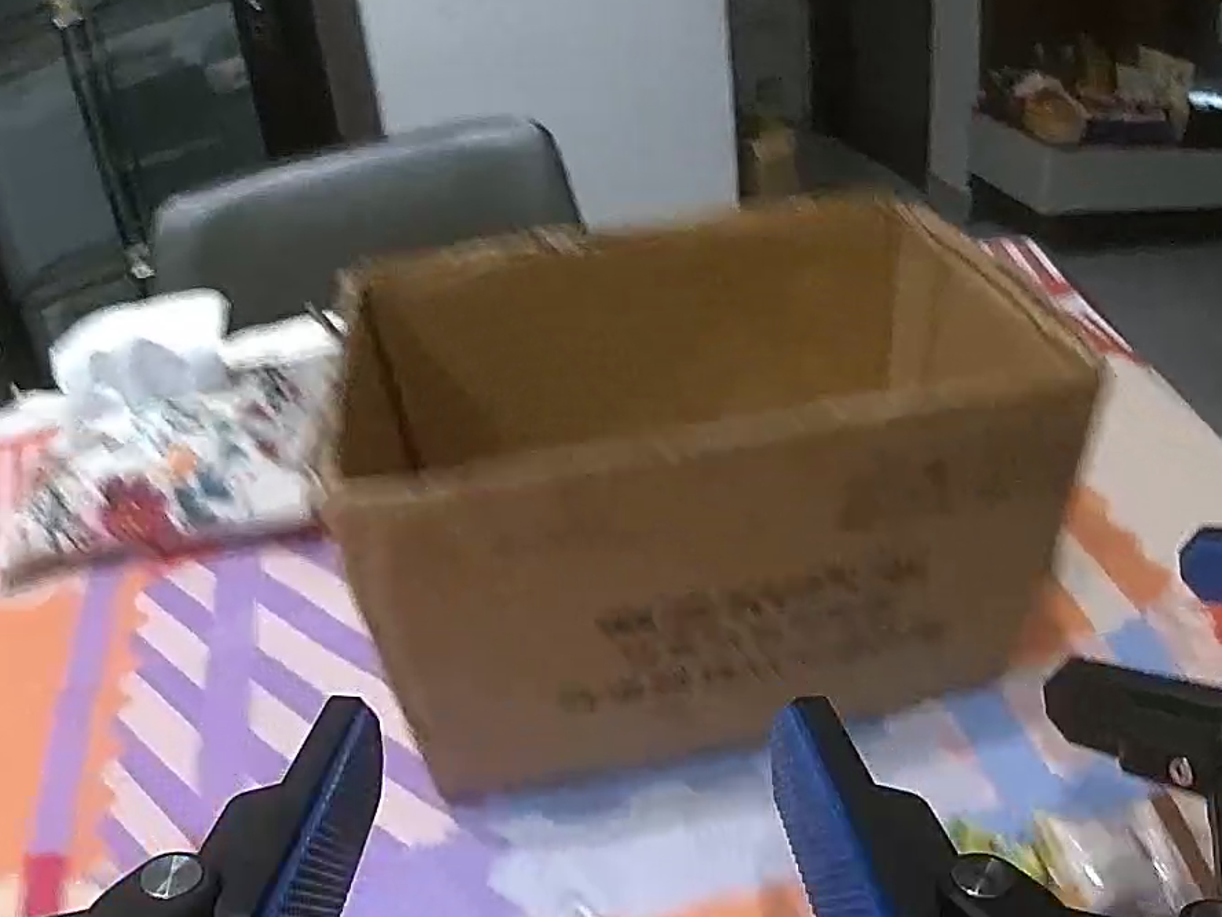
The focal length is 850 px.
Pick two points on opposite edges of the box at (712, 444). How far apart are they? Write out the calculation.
Real size ≈ 19.8 cm
Opposite edges: (674, 227), (763, 736)
Apparent size = √((763 − 674)² + (736 − 227)²) = 517 px
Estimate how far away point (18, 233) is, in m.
1.30
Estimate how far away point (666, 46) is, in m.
1.26
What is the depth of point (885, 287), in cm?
34.7
